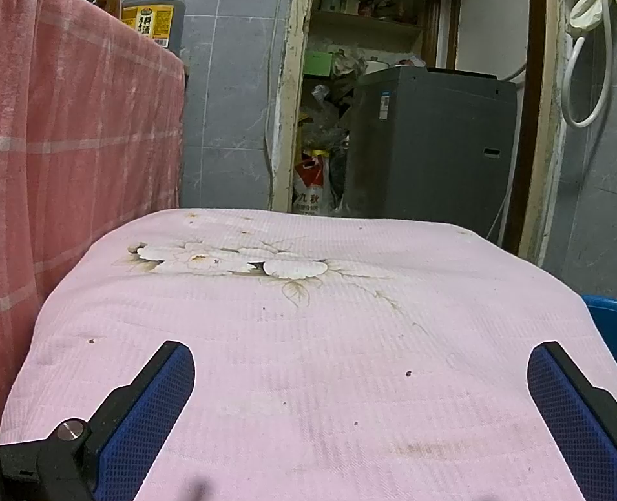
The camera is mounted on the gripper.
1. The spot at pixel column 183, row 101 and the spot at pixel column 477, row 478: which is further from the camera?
The spot at pixel column 183, row 101
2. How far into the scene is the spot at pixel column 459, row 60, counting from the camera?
177.2 centimeters
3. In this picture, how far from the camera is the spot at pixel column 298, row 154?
181.1 centimeters
